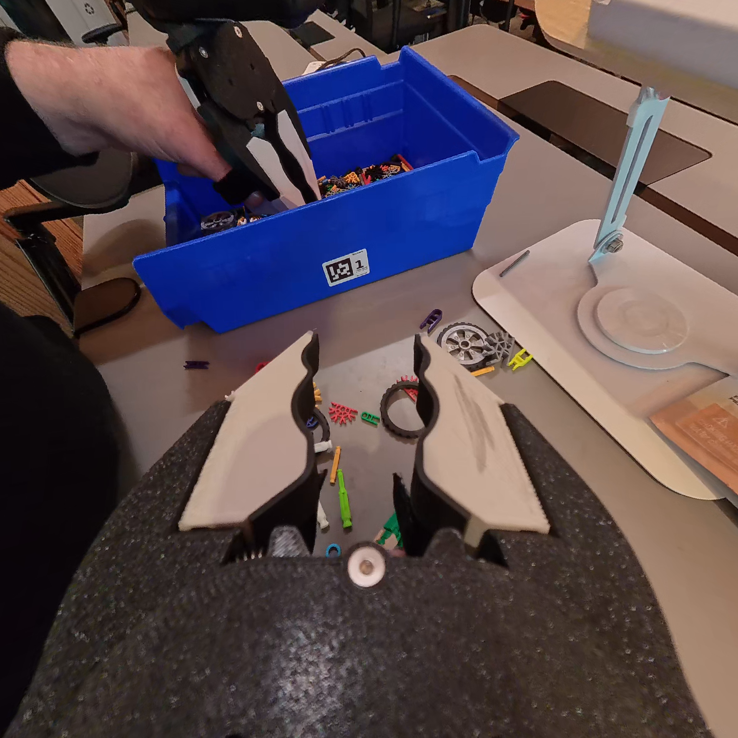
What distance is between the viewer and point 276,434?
0.266ft

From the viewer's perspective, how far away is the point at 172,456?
0.247 ft

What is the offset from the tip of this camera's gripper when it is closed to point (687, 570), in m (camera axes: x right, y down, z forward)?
(0.179, 0.128, 0.022)

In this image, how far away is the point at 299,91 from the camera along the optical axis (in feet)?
1.05

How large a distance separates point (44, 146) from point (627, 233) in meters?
0.49

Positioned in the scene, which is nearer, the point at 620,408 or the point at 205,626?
the point at 205,626

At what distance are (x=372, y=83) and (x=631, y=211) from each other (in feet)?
0.99

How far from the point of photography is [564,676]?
0.133ft

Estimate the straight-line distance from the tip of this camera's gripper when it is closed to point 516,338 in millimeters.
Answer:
159

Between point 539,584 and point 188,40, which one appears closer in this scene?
point 539,584

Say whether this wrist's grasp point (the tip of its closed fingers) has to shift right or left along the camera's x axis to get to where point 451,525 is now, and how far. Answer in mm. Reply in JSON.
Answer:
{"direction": "right", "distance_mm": 18}

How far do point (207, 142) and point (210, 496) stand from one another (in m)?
0.28

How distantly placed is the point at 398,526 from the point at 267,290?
0.21 meters

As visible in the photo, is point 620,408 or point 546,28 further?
point 620,408

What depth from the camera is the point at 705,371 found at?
0.22m

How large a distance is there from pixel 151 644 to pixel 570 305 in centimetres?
31.4

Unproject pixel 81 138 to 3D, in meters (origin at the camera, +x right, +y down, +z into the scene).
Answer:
(-0.215, -0.173, 0.232)

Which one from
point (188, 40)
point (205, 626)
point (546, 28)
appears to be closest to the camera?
point (205, 626)

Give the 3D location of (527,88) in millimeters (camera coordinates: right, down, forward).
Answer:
(233, -412, 455)

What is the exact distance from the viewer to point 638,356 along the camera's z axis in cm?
23.1

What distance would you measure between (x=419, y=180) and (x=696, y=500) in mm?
273

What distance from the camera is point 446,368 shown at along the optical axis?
0.11 meters

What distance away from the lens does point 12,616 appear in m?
0.16

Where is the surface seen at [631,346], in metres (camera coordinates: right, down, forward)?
(0.196, -0.016, 0.231)

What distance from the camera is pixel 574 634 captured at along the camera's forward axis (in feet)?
0.14

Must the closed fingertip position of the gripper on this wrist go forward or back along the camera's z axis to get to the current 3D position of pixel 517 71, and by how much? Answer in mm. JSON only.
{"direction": "forward", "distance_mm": 333}

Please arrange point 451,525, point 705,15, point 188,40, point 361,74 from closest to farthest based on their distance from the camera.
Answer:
point 451,525, point 705,15, point 188,40, point 361,74
